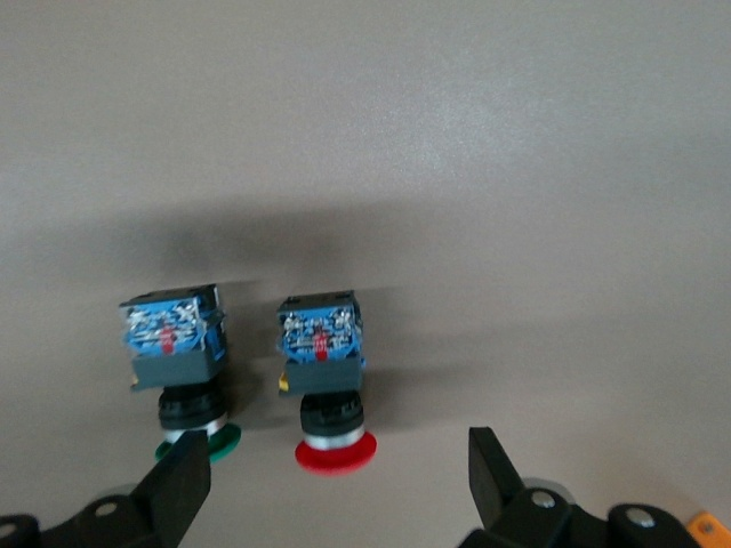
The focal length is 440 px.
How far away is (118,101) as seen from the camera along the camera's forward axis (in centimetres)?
19.5

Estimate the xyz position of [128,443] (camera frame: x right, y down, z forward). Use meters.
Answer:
(-0.127, 0.089, 0.232)

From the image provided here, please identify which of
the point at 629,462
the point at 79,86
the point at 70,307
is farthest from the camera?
the point at 629,462

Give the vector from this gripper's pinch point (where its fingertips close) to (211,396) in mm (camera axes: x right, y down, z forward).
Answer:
(-64, -2, 47)

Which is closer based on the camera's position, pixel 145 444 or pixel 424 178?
pixel 424 178

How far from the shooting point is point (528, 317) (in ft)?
0.716

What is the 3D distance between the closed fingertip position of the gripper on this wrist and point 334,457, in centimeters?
4.6

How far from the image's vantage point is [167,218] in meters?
0.207

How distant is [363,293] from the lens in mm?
216

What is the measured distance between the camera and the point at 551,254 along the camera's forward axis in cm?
21.1

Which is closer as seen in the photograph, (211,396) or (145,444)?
(211,396)

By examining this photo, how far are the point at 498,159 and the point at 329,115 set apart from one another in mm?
79

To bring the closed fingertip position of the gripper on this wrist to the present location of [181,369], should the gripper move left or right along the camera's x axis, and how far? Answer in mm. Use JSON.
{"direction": "left", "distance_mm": 72}

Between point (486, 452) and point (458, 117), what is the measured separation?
0.141 m

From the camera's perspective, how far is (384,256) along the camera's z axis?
8.33 inches

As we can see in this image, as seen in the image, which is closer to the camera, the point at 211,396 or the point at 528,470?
the point at 211,396

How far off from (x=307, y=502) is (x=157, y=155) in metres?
0.194

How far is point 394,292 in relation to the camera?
0.707ft

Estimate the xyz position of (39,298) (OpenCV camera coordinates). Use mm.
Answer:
(-161, 11, 215)

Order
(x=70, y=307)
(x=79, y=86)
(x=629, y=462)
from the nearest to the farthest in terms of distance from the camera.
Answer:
(x=79, y=86), (x=70, y=307), (x=629, y=462)

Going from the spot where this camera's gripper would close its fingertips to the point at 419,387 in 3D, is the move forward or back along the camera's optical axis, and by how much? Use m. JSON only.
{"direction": "forward", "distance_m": 0.063}

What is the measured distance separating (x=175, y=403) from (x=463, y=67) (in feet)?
0.650

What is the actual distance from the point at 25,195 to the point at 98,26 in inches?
3.30

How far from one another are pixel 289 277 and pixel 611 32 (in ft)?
0.593

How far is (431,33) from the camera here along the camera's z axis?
190 mm

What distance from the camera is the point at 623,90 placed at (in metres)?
0.195

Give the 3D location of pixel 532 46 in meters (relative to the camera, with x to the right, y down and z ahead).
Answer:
(0.072, -0.100, 0.191)
